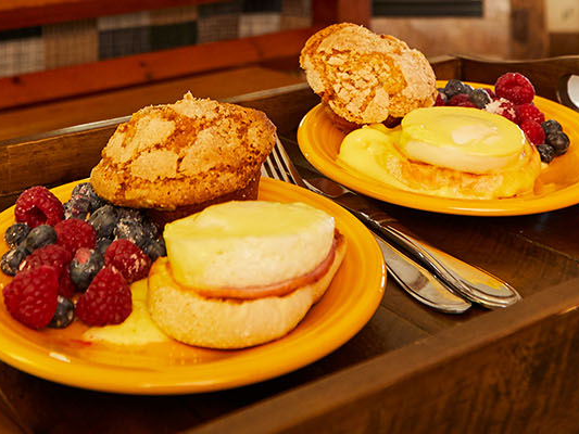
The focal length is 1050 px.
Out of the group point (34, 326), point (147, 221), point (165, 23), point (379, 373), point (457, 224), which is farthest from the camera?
point (165, 23)

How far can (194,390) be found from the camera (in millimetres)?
577

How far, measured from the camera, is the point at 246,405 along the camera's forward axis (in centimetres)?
62

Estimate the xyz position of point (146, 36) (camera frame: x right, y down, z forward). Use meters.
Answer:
(-0.31, -0.39, 2.23)

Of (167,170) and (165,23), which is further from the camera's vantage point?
(165,23)

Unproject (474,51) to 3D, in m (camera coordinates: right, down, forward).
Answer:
(0.86, -0.78, 4.97)

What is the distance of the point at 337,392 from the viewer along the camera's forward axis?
1.67 ft

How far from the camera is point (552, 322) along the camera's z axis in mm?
593

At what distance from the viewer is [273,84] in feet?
6.79

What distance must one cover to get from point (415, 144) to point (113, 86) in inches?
51.4

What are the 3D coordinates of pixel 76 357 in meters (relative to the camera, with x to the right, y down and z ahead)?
(-0.13, 0.08, 0.62)

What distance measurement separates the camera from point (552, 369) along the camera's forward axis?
0.61 meters

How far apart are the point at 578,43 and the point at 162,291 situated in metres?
4.94

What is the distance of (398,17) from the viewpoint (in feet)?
16.3

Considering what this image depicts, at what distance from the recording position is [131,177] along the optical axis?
0.78 metres

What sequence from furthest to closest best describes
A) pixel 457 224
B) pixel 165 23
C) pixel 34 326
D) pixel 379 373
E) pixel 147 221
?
1. pixel 165 23
2. pixel 457 224
3. pixel 147 221
4. pixel 34 326
5. pixel 379 373

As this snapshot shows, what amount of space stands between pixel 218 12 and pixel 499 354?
1843 mm

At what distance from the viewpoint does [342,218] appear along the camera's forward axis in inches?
32.2

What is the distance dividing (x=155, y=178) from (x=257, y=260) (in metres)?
0.18

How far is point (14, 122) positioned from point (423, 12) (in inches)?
133

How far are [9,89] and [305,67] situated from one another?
108 cm

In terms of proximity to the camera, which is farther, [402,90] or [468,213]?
[402,90]
